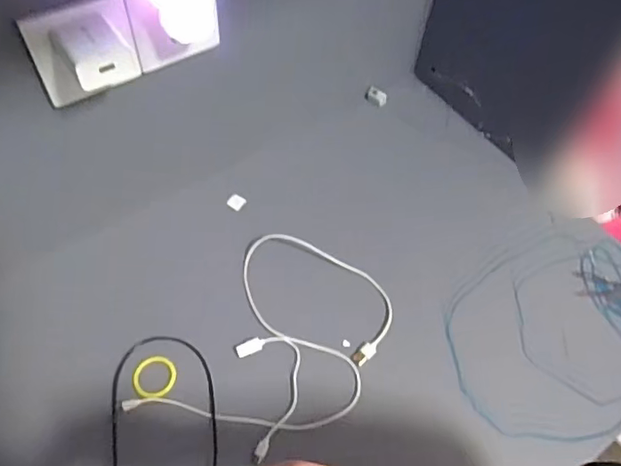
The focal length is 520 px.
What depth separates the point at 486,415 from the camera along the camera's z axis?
0.54m

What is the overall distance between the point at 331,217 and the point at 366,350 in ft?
0.69

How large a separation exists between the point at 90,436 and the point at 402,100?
58.3 cm

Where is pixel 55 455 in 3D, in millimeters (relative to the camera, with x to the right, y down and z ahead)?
(-253, 221, 518)

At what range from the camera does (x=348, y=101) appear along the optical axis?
2.453ft

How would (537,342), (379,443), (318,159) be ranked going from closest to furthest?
1. (379,443)
2. (537,342)
3. (318,159)

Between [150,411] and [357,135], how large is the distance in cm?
44.7

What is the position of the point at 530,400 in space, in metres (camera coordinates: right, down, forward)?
(0.232, 0.177, 0.550)

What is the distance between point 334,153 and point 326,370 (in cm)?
31.4

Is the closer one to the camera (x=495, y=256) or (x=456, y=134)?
(x=495, y=256)

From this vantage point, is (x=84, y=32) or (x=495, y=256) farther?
(x=495, y=256)

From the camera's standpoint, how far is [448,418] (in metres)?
0.54

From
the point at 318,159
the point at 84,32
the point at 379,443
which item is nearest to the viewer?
the point at 84,32

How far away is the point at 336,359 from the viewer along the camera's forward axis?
0.56 metres

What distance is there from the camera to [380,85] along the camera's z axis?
0.76 m

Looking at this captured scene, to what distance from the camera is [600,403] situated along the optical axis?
56.0cm

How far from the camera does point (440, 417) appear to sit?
0.54 metres

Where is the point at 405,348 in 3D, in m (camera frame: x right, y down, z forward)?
(0.103, 0.126, 0.571)

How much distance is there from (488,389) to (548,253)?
198mm

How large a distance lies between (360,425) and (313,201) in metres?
0.30

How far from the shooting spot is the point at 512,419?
1.769 ft

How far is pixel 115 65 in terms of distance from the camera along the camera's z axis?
41.4cm
